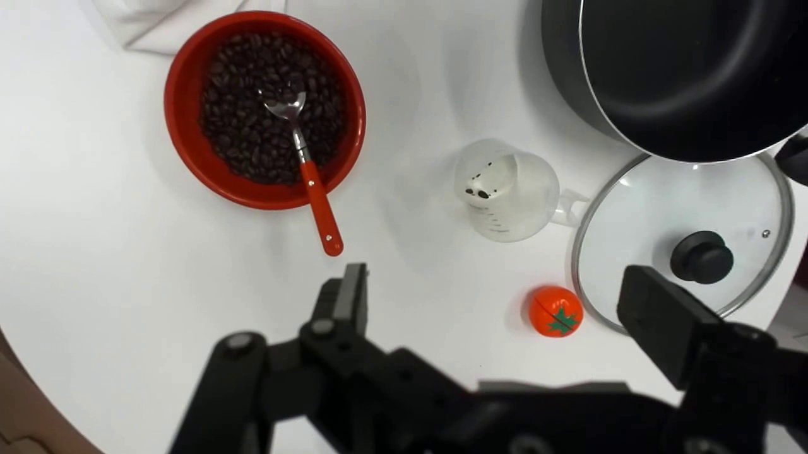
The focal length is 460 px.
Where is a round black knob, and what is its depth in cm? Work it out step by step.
Location: (702, 259)
Edge pixels: (676, 276), (724, 244)
Size in pixels = sqrt((724 - 676)**2 + (276 - 244)**2) = 58 px
Physical size ~ 5.9 cm
Depth = focal length * physical size / size in pixels = 460 * 5.9 / 58 = 46.8 cm
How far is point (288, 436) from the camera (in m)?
0.590
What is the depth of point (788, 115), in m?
0.405
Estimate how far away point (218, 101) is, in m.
0.413
